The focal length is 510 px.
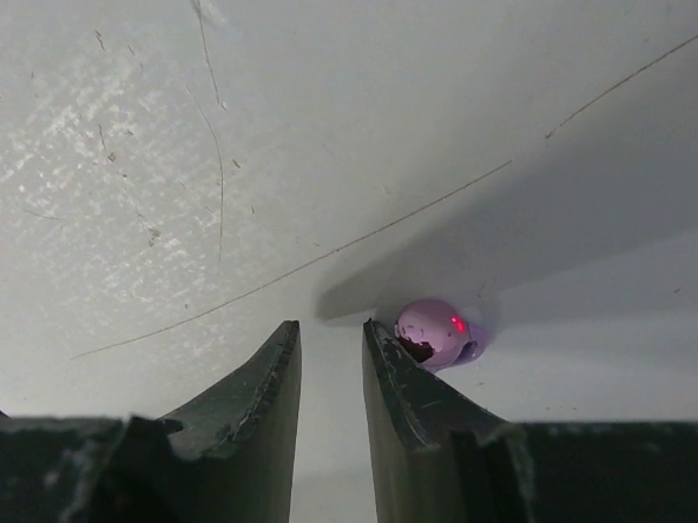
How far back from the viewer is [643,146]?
10.0cm

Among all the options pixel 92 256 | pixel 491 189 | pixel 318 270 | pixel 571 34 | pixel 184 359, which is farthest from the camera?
pixel 184 359

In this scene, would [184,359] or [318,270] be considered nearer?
[318,270]

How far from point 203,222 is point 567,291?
9.7cm

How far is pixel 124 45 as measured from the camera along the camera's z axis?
115 millimetres

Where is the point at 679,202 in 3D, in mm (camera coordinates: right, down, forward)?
(67, -12, 105)

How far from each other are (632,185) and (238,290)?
0.107 metres

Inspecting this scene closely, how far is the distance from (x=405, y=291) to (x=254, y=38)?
0.237 feet

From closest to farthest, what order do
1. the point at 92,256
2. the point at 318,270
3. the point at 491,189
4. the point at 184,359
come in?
the point at 491,189 < the point at 318,270 < the point at 92,256 < the point at 184,359

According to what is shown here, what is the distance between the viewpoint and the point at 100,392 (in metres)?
0.218

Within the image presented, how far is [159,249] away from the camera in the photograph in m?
0.152

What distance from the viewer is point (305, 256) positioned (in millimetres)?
139

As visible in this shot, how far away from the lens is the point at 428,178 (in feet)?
0.379

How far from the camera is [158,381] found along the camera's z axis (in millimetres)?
199

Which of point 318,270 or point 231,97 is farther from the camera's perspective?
point 318,270

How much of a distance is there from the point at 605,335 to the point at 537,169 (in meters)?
0.051

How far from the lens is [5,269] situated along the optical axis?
180 mm

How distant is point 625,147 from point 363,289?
2.79 inches

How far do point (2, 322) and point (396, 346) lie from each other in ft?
0.576

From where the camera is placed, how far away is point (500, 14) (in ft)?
0.304

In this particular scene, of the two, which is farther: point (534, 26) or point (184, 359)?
point (184, 359)

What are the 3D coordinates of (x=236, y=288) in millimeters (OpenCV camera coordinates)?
(-34, 8, 154)

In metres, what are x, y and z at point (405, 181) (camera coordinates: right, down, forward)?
(0.013, -0.018, 0.118)
